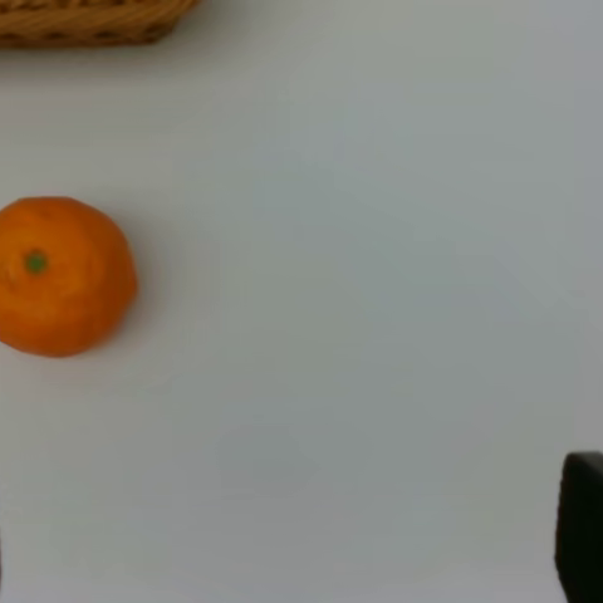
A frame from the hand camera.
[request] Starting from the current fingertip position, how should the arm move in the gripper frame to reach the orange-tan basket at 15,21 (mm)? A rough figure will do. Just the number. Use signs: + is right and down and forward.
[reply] -112, -61, +279
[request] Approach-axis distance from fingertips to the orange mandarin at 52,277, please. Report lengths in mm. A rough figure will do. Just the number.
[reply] 216
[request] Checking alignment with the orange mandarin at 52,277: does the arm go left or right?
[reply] left
